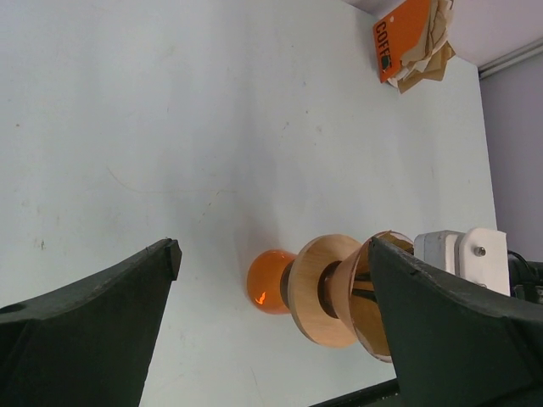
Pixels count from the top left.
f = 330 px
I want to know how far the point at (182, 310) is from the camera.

Approx. 406mm

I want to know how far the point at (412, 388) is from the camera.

Approx. 104mm

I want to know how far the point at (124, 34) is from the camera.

Approx. 411mm

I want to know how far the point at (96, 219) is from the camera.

Approx. 369mm

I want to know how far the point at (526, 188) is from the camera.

Approx. 826mm

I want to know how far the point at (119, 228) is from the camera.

Approx. 380mm

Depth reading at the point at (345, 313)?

Approx. 273mm

